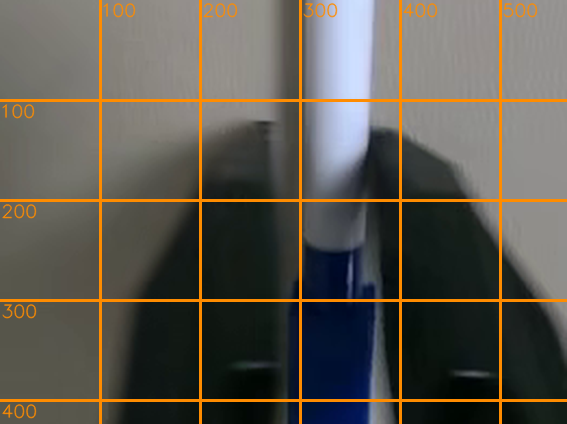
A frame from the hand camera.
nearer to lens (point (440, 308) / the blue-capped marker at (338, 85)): point (440, 308)
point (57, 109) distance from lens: 13.9 cm
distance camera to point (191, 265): 9.5 cm
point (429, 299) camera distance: 9.3 cm
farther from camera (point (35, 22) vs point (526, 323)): point (35, 22)
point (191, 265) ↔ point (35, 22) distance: 6.0 cm
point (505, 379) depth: 8.4 cm
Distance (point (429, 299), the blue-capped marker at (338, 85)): 4.4 cm
